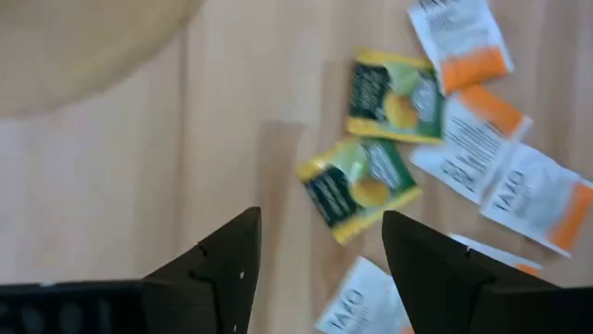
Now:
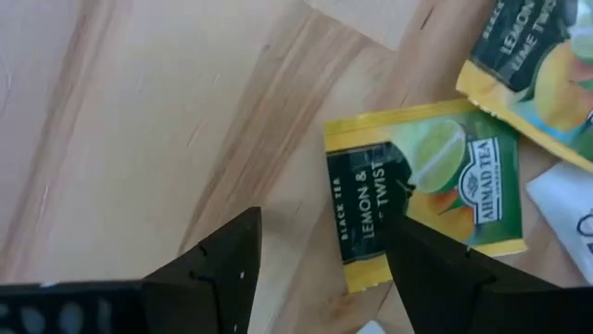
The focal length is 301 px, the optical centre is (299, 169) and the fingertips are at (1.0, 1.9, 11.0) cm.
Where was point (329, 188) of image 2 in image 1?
[310, 196]
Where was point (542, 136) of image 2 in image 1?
[401, 135]
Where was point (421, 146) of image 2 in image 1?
[345, 161]
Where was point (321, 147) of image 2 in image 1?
[299, 178]
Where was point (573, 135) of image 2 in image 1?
[415, 129]
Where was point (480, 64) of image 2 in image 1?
[356, 117]
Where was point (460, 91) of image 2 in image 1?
[352, 131]
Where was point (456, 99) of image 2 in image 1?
[352, 137]
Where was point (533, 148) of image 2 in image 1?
[401, 143]
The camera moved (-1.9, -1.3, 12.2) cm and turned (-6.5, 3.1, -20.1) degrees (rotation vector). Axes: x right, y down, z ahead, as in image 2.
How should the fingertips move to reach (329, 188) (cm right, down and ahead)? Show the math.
Same point in image 1: (310, 196)
Lens distortion: small
With the camera's turn undone = (310, 196) rotated by (6.5, -3.1, 20.1) degrees = (290, 162)
Disparity in x = 290 − 329 = -39 px
Pixels from centre = 290 − 299 = -9 px
Depth = (focal length × move right − pixels from centre × move ahead) ÷ disparity = (301 × (-1.9) − (-9) × 12.2) ÷ (-39) = (-571.9 − (-109.8)) ÷ (-39) = -462.1 ÷ (-39) = 11.8 cm
Right of the camera = (x − centre x) × depth ÷ focal length = (329 − 299) × 11.8 ÷ 301 = 1.2 cm
Down from the camera = (y − centre y) × depth ÷ focal length = (188 − 169) × 11.8 ÷ 301 = 0.7 cm
Offset = (right, down, depth) − fingertips = (1.2, 0.7, 11.8) − (1.0, 1.9, 11.0) = (0.2, -1.2, 0.8) cm
If I closed now, would that point be between the fingertips? maybe
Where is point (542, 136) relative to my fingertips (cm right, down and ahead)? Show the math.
Same point in image 1: (401, 135)
Lens distortion: small
With the camera's turn undone = (401, 135) rotated by (6.5, -3.1, 20.1) degrees = (396, 136)
Disparity in x = 396 − 542 = -146 px
Pixels from centre = 396 − 299 = 97 px
Depth = (focal length × move right − pixels from centre × move ahead) ÷ disparity = (301 × (-1.9) − 97 × 12.2) ÷ (-146) = (-571.9 − 1183.4) ÷ (-146) = -1755.3 ÷ (-146) = 12.0 cm
Right of the camera = (x − centre x) × depth ÷ focal length = (542 − 299) × 12.0 ÷ 301 = 9.7 cm
Down from the camera = (y − centre y) × depth ÷ focal length = (136 − 169) × 12.0 ÷ 301 = -1.3 cm
Offset = (right, down, depth) − fingertips = (9.7, -1.3, 12.0) − (1.0, 1.9, 11.0) = (8.7, -3.2, 1.0) cm
If I closed now, would that point be between the fingertips? no
